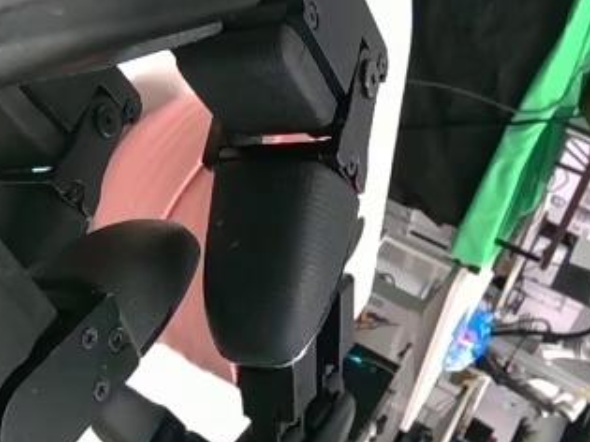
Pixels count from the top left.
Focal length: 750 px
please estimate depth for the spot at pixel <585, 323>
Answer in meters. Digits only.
3.057
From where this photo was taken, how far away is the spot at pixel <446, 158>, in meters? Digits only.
1.116
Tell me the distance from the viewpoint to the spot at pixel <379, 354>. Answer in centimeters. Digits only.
318.5
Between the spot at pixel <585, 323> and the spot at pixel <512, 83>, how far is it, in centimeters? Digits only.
234.6
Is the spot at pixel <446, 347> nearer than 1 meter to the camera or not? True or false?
False
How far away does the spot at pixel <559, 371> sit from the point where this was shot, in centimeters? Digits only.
291.7
